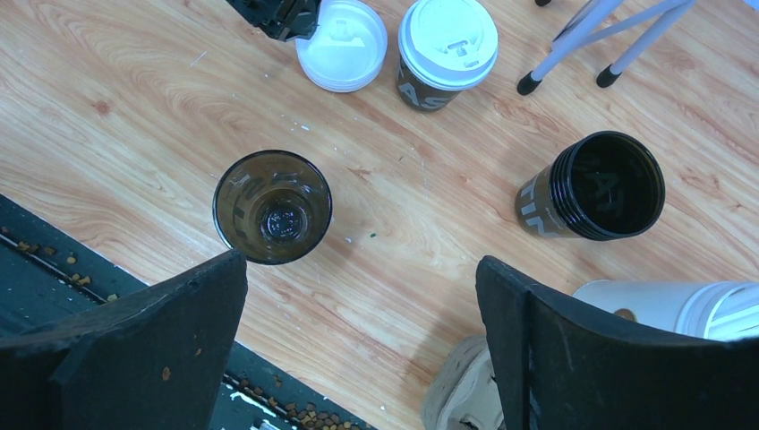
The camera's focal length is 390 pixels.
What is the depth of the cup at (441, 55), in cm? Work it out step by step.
Physical size ≈ 8.3 cm
Opposite edges: (400, 55), (497, 55)
Apparent size = 497 − 400 = 97 px
Depth = focal length × physical size / apparent size = 390 × 8.3 / 97 = 33.4 cm
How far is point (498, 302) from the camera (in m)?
0.119
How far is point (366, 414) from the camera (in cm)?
36.3
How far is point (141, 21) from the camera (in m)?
0.396
